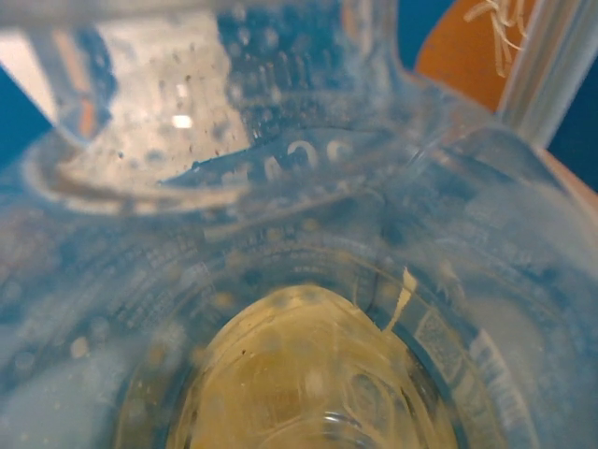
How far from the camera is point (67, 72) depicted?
0.742 feet

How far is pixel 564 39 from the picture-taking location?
29.9 cm

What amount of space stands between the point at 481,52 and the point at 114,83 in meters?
0.29

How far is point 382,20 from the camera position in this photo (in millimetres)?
262

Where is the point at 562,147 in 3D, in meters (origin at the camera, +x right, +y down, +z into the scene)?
(0.263, -0.076, 0.360)

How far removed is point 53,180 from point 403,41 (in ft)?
0.92

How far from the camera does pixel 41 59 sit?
8.42 inches

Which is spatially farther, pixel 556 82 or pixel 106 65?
pixel 556 82

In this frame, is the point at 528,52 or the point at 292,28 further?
the point at 528,52

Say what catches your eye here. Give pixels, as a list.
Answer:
- clear bottle (281, 187)

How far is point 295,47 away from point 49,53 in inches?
6.12

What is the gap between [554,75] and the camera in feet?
1.05

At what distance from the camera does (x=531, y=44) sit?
316 mm

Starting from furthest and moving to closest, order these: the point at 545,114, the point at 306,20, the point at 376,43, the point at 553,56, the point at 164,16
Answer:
the point at 545,114 → the point at 553,56 → the point at 376,43 → the point at 306,20 → the point at 164,16

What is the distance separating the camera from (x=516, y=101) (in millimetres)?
358

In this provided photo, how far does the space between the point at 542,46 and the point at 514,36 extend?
0.087 feet

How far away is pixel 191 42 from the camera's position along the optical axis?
9.43 inches

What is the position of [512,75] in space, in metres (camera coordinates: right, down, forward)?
(0.203, -0.141, 0.343)
